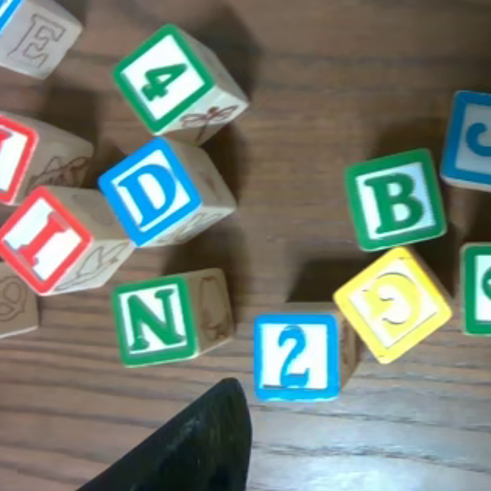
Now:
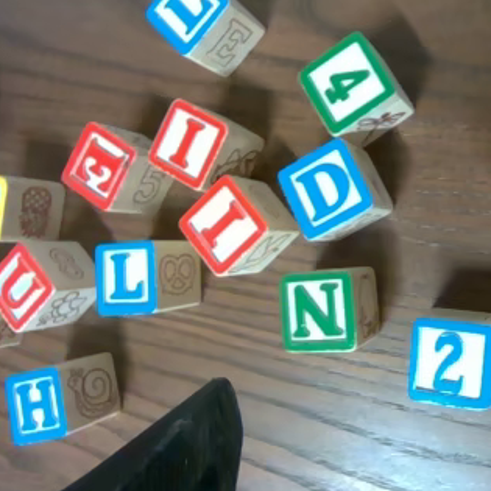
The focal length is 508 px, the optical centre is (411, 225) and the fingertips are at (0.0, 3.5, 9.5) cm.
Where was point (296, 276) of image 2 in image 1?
[128, 286]
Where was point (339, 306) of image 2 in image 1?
[176, 312]
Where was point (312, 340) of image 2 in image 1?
[151, 351]
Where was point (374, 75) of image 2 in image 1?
[192, 68]
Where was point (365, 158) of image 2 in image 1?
[199, 156]
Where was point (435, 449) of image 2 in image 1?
[301, 445]
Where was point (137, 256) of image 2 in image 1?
out of view
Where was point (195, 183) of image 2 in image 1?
[6, 197]
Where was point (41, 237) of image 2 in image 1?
out of view
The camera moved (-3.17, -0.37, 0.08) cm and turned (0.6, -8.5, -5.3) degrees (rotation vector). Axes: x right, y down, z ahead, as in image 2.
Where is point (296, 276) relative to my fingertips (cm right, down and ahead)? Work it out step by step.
In image 1: (128, 286)
Lens distortion: small
Corrected for the turn = (128, 286) rotated by (-0.6, 8.5, 5.3) degrees = (215, 266)
Disparity in x = 215 - 296 = -81 px
Pixels from centre = 215 - 411 = -196 px
Depth = (focal length * move right - pixels from centre * move ahead) / disparity = (508 * (-3.17) - (-196) * 0.08) / (-81) = (-1610.36 - (-15.68)) / (-81) = -1594.68 / (-81) = 19.7 cm
Right of the camera = (x - centre x) * depth / focal length = (296 - 411) * 19.7 / 508 = -4.5 cm
Down from the camera = (y - centre y) * depth / focal length = (276 - 225) * 19.7 / 508 = 2.0 cm
Offset = (right, down, depth) - fingertips = (-4.5, 2.0, 19.7) - (0.0, 3.5, 9.5) = (-4.5, -1.5, 10.2) cm
Between the fingers? no
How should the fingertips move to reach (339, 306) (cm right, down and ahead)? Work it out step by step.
In image 1: (176, 312)
Lens distortion: small
Corrected for the turn = (176, 312) rotated by (-0.6, 8.5, 5.3) degrees = (255, 295)
Disparity in x = 255 - 339 = -84 px
Pixels from centre = 255 - 411 = -156 px
Depth = (focal length * move right - pixels from centre * move ahead) / disparity = (508 * (-3.17) - (-156) * 0.08) / (-84) = (-1610.36 - (-12.48)) / (-84) = -1597.88 / (-84) = 19.0 cm
Right of the camera = (x - centre x) * depth / focal length = (339 - 411) * 19.0 / 508 = -2.7 cm
Down from the camera = (y - centre y) * depth / focal length = (306 - 225) * 19.0 / 508 = 3.0 cm
Offset = (right, down, depth) - fingertips = (-2.7, 3.0, 19.0) - (0.0, 3.5, 9.5) = (-2.7, -0.5, 9.5) cm
Between the fingers? no
